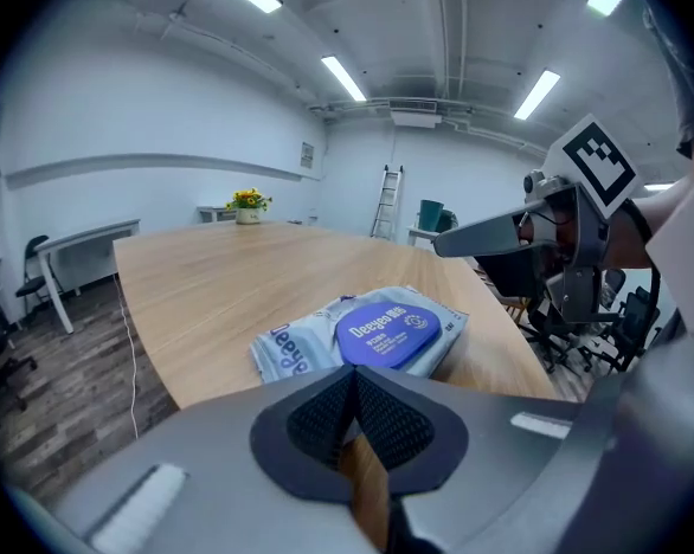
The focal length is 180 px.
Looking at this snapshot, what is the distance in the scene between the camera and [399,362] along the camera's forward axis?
0.11m

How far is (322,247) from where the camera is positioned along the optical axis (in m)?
0.51

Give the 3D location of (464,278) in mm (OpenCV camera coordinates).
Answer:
(294, 4, 395)

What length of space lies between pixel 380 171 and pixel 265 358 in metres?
4.38

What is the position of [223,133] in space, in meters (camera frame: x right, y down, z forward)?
(-1.862, -2.145, 1.927)

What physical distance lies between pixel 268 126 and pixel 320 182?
195.3 cm

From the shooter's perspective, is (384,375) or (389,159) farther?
(389,159)

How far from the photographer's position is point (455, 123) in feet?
7.87

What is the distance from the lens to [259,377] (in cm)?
12.0

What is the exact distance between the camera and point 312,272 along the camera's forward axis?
0.33m

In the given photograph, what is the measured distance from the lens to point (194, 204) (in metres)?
2.06

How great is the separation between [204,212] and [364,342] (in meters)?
3.20

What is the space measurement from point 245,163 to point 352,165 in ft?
7.85

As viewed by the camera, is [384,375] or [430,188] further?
[430,188]

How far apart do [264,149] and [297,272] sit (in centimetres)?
356.5

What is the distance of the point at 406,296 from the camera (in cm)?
20.7

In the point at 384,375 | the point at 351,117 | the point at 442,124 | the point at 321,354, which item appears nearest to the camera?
the point at 384,375

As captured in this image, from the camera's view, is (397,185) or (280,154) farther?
(397,185)

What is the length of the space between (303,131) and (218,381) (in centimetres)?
460.2

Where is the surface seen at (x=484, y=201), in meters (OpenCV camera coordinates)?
(2.847, -1.574, 2.969)

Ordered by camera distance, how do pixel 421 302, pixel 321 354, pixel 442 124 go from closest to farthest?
pixel 321 354 < pixel 421 302 < pixel 442 124

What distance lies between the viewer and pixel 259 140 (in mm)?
2508

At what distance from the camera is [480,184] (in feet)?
9.55
